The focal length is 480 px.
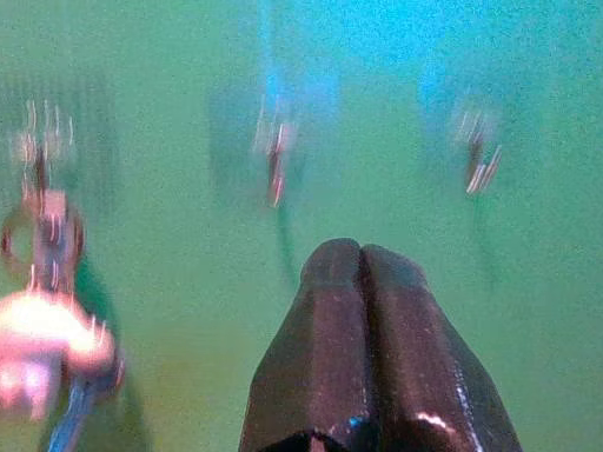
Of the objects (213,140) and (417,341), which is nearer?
(417,341)

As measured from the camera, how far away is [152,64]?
0.544 ft

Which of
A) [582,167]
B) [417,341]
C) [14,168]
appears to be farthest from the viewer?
[582,167]

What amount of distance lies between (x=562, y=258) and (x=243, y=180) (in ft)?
0.493

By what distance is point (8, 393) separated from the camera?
147 millimetres

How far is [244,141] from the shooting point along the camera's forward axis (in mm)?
178

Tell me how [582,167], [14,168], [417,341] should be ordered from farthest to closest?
[582,167] > [14,168] > [417,341]

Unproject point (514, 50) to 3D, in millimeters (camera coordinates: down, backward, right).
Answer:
(-72, -192, 87)

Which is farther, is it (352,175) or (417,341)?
(352,175)

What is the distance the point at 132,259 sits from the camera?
7.05 inches

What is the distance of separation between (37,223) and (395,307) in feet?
0.463

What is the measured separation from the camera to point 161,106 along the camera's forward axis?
0.170 m

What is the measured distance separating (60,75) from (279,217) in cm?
8.9

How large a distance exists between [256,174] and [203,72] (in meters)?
0.041

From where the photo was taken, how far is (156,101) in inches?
6.65

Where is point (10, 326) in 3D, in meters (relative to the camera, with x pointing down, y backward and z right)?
(0.030, -0.147, -0.088)

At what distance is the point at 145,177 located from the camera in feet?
0.570

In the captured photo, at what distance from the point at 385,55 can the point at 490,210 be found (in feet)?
0.260

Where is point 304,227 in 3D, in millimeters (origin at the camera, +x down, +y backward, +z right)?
(1, -190, 1)

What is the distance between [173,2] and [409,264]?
0.128 metres

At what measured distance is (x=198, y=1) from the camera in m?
0.165

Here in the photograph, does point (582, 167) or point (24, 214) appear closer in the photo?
point (24, 214)

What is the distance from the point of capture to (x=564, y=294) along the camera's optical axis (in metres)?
0.222
